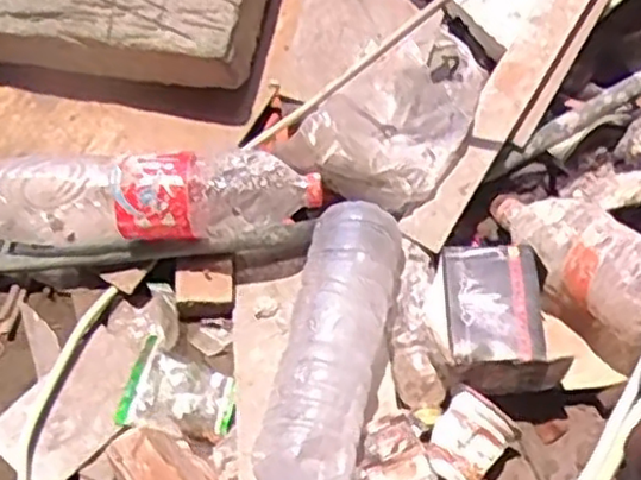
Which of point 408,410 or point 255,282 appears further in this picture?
point 255,282

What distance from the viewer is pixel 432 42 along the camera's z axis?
88.1 cm

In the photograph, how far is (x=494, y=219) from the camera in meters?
0.871

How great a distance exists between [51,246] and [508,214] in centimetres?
45.6

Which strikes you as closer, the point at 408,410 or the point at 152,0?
the point at 408,410

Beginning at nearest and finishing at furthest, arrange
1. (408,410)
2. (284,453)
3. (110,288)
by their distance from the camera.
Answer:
1. (284,453)
2. (408,410)
3. (110,288)

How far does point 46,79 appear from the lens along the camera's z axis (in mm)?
909

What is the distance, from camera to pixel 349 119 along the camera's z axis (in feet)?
2.741

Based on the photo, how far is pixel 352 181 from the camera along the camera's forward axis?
82.5 cm

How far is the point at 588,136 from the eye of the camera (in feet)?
2.790

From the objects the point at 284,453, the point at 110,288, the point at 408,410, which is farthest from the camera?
the point at 110,288

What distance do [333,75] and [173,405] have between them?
379 millimetres

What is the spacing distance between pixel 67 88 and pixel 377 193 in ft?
1.202

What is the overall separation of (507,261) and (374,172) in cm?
16.0

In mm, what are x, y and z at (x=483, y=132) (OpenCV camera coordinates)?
(164, -109, 838)

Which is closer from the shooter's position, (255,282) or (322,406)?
(322,406)

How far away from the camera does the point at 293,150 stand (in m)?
0.827

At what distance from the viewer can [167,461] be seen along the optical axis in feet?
1.827

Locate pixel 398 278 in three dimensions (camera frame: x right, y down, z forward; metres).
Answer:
(0.076, 0.038, 0.808)

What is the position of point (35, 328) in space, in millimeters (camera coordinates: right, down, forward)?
(-285, 88, 828)

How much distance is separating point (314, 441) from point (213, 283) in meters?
0.222

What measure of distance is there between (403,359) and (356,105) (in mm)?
262

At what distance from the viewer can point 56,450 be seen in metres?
0.747
